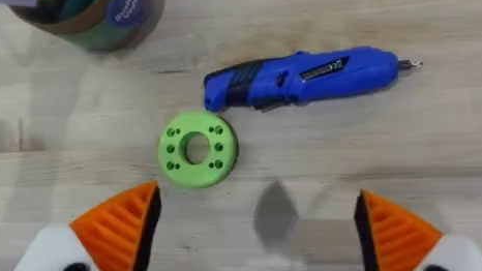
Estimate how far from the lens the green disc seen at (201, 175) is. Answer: ~0.421 meters
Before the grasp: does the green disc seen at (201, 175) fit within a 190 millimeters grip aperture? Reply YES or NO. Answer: YES
